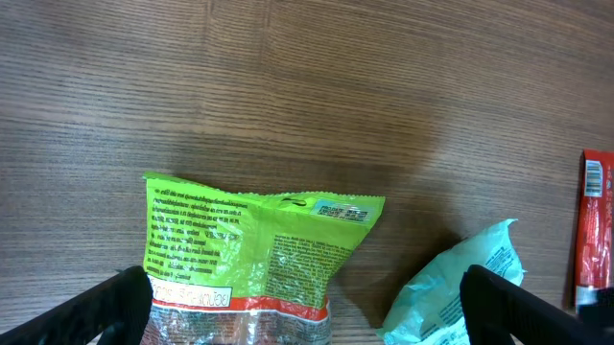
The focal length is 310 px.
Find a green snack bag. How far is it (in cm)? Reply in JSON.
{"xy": [247, 252], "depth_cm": 17.9}
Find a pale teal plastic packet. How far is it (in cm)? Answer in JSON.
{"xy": [425, 320], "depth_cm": 21.3}
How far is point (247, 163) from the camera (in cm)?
20.7
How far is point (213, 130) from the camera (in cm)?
20.0
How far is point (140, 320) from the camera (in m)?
0.090
